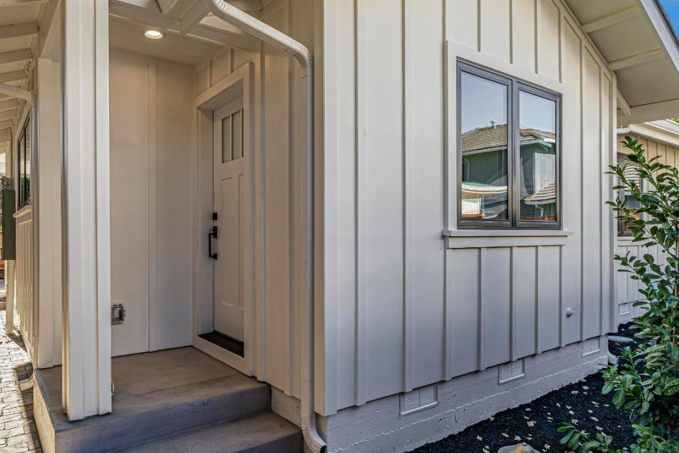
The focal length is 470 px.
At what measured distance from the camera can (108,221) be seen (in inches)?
96.1

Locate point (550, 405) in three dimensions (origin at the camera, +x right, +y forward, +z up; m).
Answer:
(1.69, 4.02, -1.45)

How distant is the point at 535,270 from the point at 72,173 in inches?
138

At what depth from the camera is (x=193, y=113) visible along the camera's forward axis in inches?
155

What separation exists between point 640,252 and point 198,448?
6.98 metres

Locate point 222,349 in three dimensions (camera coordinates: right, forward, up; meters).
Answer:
(-0.90, 3.47, -0.93)

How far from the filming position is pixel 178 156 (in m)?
3.86

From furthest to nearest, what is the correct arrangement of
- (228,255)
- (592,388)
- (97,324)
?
(592,388) → (228,255) → (97,324)

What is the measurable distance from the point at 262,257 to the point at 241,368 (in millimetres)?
834

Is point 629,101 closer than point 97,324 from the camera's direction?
No

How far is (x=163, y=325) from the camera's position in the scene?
3769 mm

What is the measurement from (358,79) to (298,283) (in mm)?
1254

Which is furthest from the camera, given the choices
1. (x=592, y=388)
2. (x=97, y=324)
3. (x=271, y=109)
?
(x=592, y=388)

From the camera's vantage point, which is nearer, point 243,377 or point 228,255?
point 243,377

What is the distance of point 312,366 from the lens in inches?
105

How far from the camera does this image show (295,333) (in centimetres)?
280

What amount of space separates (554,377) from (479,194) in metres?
1.94

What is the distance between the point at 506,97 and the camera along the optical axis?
378 centimetres

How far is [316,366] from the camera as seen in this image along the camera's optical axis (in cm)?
264

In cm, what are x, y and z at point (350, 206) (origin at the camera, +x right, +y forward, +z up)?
(5, 271, 12)

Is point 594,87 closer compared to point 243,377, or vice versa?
point 243,377

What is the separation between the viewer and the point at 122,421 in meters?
2.45

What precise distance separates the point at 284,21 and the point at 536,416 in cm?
341
